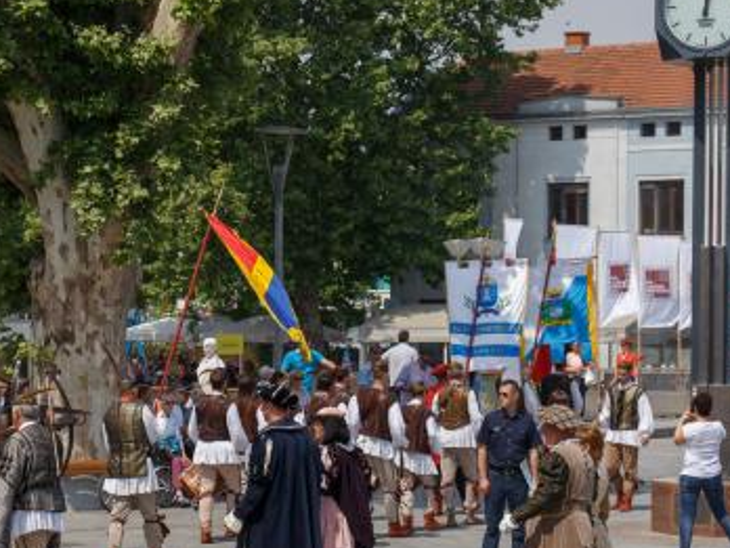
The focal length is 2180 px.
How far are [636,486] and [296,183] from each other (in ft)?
84.5

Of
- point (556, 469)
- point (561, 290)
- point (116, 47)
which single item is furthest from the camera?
point (561, 290)

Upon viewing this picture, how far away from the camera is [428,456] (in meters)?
23.9

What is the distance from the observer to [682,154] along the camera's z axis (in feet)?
218

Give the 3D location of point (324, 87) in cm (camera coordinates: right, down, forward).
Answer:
(-99, -452, 5284)

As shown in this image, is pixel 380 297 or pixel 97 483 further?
pixel 380 297

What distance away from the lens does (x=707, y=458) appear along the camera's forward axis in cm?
2028

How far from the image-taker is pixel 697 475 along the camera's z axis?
66.6 feet

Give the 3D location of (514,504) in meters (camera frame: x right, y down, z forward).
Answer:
(1.29, 1.99, 18.86)

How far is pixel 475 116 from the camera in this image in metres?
58.1

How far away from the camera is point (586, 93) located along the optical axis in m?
68.1

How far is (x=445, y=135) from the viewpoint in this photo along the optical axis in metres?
57.1

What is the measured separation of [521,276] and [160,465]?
21.9 ft

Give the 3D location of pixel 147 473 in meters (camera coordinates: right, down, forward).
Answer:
(-1.99, 1.83, 19.94)

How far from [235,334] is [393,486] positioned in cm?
2430

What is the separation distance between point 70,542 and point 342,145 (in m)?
31.8

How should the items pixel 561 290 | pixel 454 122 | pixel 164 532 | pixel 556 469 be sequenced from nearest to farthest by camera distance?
pixel 556 469 < pixel 164 532 < pixel 561 290 < pixel 454 122

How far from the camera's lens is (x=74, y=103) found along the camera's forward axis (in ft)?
84.7

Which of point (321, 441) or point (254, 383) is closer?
point (321, 441)

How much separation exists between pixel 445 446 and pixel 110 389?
5.66 m

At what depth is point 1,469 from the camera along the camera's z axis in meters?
15.4

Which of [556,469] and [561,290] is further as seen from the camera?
[561,290]

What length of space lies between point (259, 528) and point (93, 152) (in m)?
12.5
